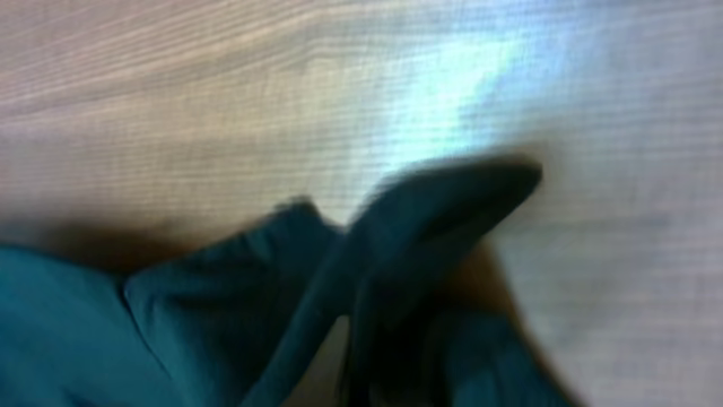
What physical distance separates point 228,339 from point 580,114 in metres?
0.233

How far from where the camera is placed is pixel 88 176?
0.268 m

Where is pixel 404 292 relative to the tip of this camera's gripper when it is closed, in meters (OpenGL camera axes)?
(0.024, -0.012, -0.095)

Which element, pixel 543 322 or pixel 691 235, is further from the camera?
pixel 543 322

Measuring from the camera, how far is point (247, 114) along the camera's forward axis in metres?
0.209

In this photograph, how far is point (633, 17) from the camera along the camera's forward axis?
0.139 metres

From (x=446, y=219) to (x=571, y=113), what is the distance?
0.070 m

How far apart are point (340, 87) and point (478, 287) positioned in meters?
0.121

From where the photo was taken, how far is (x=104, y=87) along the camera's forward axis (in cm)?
24.5

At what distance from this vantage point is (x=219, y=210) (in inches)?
9.03

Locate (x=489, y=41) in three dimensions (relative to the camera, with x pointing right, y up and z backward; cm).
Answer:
(5.7, 6.9, -15.8)

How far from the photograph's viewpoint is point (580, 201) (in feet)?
0.516

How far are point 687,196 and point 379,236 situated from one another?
0.428 ft

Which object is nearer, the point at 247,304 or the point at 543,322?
the point at 543,322

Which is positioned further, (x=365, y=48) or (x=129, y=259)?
(x=129, y=259)

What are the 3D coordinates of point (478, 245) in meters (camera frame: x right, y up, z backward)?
(0.058, -0.021, -0.177)

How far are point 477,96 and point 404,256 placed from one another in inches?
3.28

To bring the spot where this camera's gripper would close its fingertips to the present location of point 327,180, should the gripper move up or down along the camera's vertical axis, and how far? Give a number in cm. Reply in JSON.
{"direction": "up", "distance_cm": 4.7}

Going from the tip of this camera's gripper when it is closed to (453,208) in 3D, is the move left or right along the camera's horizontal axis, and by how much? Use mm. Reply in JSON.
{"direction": "right", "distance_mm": 46}

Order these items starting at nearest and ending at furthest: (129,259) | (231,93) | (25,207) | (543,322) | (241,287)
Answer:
(543,322) → (231,93) → (241,287) → (129,259) → (25,207)

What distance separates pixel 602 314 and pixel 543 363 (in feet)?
0.120

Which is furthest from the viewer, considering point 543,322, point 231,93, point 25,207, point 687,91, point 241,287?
point 25,207

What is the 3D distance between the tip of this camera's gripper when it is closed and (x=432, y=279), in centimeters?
9.9

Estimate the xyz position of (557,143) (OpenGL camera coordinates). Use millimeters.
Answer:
(85, 25, -156)

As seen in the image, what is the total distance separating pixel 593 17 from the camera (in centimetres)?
14.3

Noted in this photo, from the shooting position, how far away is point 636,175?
14.8cm

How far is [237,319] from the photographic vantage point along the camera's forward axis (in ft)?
0.776
